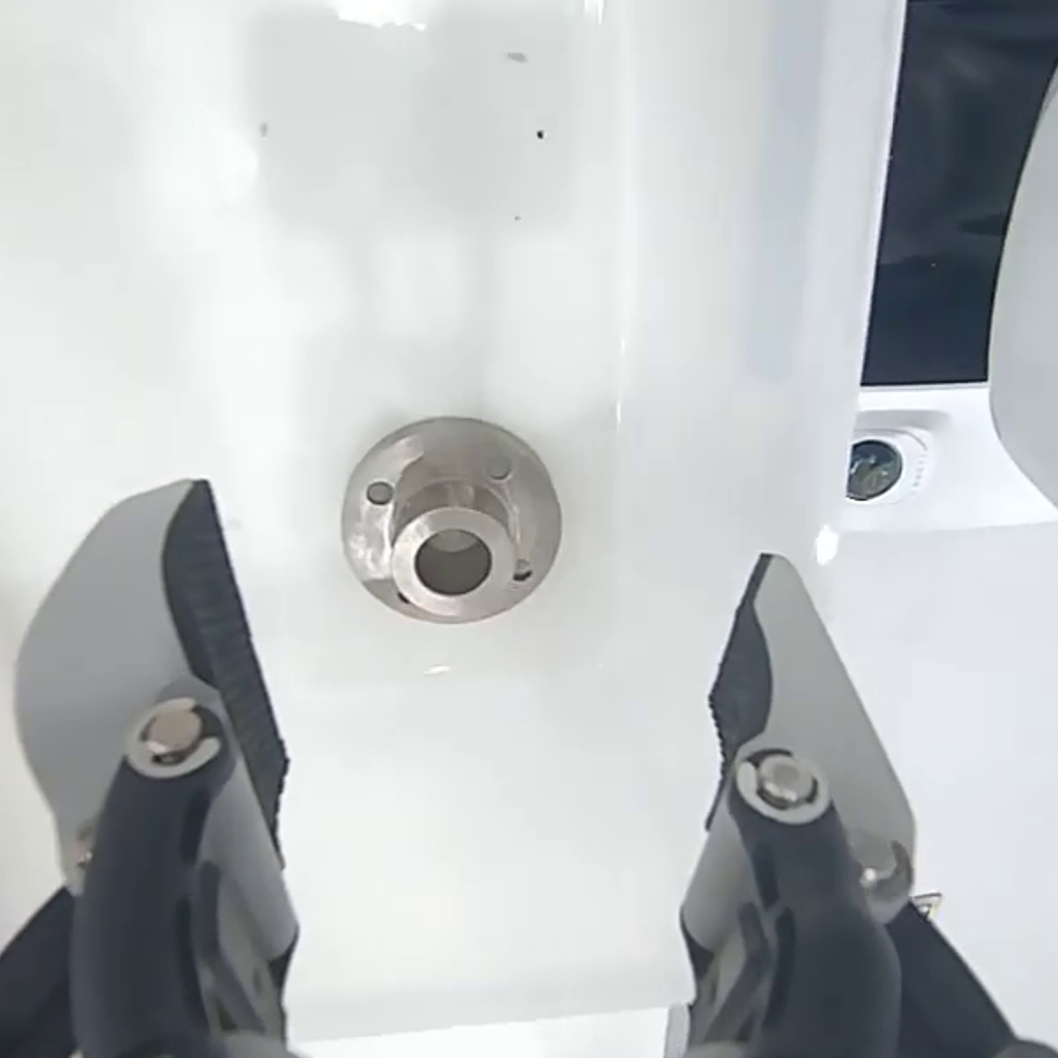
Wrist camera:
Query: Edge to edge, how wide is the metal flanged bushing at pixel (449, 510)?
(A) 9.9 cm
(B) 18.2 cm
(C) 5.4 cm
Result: C
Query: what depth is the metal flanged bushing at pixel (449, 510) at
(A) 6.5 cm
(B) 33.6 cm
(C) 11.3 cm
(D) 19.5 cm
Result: D
